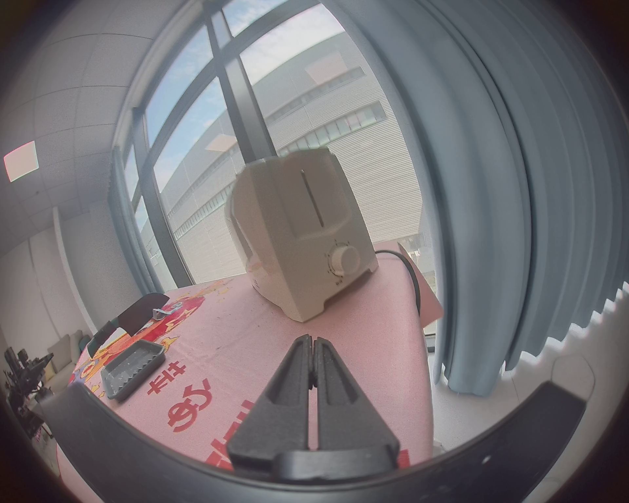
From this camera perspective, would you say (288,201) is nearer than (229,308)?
Yes

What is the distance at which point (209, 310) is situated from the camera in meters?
0.284

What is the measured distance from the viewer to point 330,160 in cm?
17.9

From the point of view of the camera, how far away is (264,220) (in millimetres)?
140

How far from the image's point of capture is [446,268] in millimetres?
391

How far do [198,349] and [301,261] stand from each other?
0.550 feet

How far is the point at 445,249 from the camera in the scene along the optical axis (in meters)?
0.381

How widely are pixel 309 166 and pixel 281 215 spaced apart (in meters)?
0.065

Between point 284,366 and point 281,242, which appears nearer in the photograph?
point 284,366

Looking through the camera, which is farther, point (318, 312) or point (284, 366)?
point (318, 312)

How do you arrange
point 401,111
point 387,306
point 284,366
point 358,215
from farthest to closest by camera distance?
point 401,111, point 358,215, point 387,306, point 284,366

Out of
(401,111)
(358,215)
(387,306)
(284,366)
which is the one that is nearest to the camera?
(284,366)

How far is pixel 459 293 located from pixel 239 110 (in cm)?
103.0

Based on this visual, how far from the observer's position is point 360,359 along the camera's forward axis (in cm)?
9.8

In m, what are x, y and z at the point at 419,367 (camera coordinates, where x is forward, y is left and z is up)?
(0.076, -0.059, -0.066)

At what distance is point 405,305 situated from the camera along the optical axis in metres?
0.130

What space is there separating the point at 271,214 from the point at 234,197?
0.207 feet

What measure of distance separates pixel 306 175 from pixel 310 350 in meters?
0.153

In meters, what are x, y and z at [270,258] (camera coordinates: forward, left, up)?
(0.154, 0.041, -0.006)

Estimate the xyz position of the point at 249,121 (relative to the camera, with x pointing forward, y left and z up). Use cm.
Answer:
(59.0, 27.7, 55.4)

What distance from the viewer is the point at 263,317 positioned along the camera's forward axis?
0.198m

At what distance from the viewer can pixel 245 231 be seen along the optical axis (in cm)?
17.7

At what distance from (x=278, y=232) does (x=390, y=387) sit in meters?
0.136
